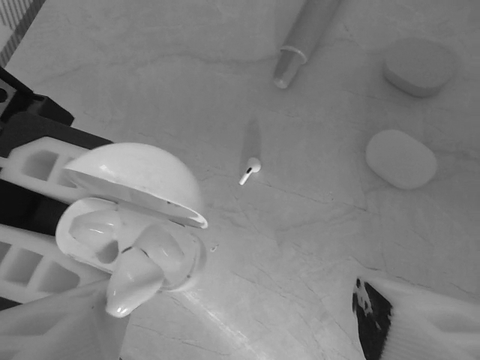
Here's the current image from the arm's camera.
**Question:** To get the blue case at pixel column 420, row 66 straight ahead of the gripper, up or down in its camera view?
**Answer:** up

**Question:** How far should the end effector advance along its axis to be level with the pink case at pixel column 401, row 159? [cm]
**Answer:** 17.1 cm

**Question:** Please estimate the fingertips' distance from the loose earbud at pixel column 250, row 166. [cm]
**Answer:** 22.8 cm

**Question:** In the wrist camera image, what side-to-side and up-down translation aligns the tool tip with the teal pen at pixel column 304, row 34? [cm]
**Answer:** right by 6.8 cm, up by 7.5 cm

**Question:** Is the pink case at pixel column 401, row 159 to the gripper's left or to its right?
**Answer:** right

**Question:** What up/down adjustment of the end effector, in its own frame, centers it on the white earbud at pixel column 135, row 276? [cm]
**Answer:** up by 1.5 cm

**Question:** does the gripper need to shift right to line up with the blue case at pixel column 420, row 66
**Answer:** yes

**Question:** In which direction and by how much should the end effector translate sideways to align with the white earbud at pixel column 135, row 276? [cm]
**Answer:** left by 2.8 cm

